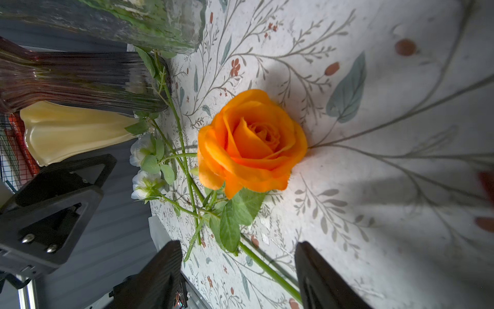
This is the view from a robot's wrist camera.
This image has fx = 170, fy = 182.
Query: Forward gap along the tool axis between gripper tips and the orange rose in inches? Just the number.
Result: 1.3
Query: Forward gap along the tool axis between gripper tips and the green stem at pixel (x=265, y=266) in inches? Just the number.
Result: 1.5
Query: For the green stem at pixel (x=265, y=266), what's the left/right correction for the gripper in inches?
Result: right 0.9
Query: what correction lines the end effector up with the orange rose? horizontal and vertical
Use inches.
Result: right 0.3 and up 1.8
